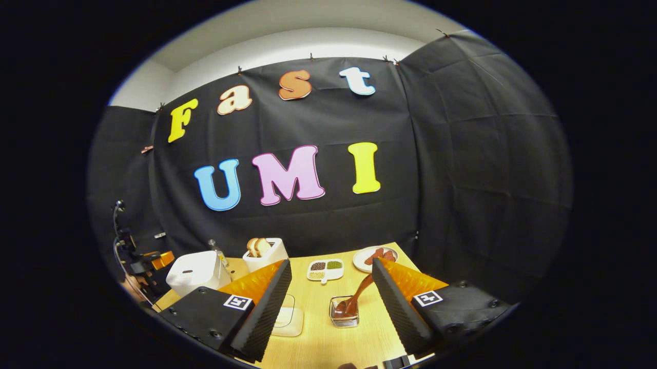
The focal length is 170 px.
* **the brown wooden spoon seen at [360, 292] / the spot at [408, 252] distance:** 79 centimetres.
* **the spot at [320, 193] → the spot at [220, 129] length:** 75 centimetres.
* **camera proximity the brown wooden spoon seen at [360, 292] vs the spot at [268, 234]:** The brown wooden spoon seen at [360, 292].
* **the spot at [408, 252] depth value:** 93 centimetres.
* **the spot at [320, 193] range from camera:** 87 centimetres.
